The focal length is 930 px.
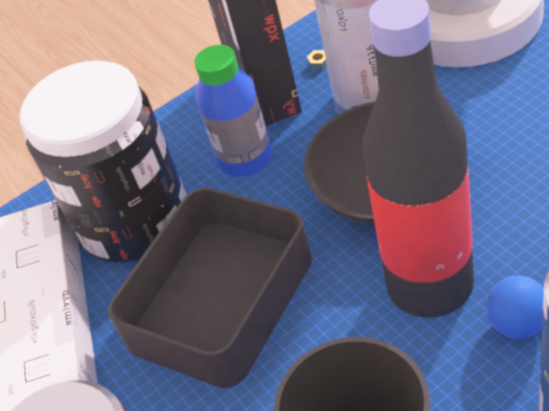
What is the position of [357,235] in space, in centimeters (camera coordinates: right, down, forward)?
(6.0, 2.2, 67.4)

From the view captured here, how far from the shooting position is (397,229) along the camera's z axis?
0.554m

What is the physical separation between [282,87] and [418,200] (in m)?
0.248

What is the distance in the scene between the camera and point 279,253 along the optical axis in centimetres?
67.3

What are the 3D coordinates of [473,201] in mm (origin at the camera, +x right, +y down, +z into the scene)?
(145, -3, 674)

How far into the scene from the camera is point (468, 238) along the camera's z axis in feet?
1.901

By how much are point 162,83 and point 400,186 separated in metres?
1.465

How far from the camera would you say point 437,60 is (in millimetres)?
768

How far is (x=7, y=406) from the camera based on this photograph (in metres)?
0.581

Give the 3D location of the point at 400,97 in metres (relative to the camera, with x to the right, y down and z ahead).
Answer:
(0.066, -0.057, 0.489)

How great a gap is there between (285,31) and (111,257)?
0.928 ft

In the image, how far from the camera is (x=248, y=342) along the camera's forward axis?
605 millimetres

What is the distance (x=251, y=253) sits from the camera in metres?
0.678

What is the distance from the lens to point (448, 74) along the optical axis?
76.8 centimetres

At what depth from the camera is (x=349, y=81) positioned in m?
0.714
